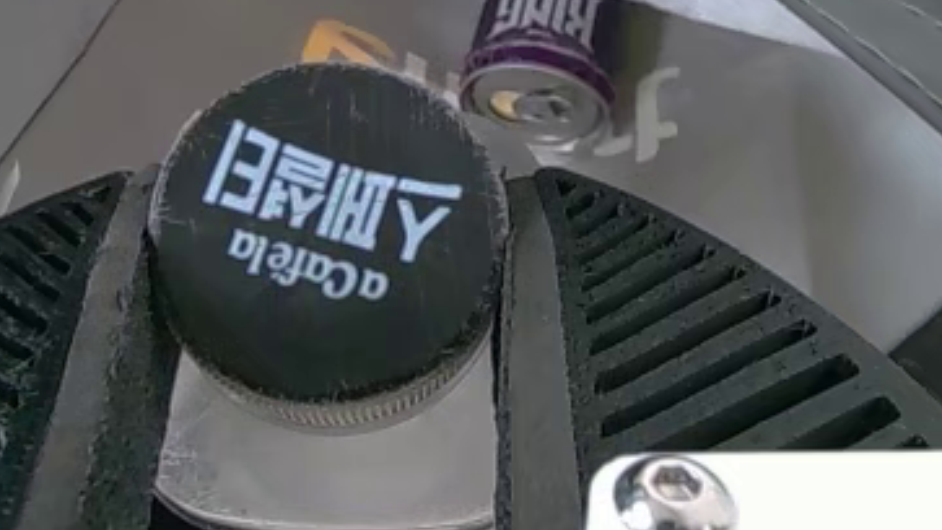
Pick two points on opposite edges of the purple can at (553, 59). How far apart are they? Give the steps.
Actual size ≈ 4.9 cm
Endpoints: (476, 37), (610, 75)
Apparent size = √((610 − 476)² + (75 − 37)²) = 139 px
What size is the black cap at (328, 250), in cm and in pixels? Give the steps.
Actual size ≈ 3.8 cm
Endpoints: (328, 66), (328, 424)
Apparent size = 424 − 66 = 358 px
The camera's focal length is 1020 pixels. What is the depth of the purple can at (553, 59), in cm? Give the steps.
Depth = focal length × actual size / apparent size = 1020 × 4.9 / 139 = 36.0 cm
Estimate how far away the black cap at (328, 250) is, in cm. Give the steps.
Depth = focal length × actual size / apparent size = 1020 × 3.8 / 358 = 10.8 cm
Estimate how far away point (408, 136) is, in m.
0.108
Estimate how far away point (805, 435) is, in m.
0.076
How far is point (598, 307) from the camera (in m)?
0.095
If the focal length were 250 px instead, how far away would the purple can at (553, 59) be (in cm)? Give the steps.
Depth = focal length × actual size / apparent size = 250 × 4.9 / 139 = 8.8 cm
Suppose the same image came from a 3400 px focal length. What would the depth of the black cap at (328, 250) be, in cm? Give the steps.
Depth = focal length × actual size / apparent size = 3400 × 3.8 / 358 = 36.1 cm
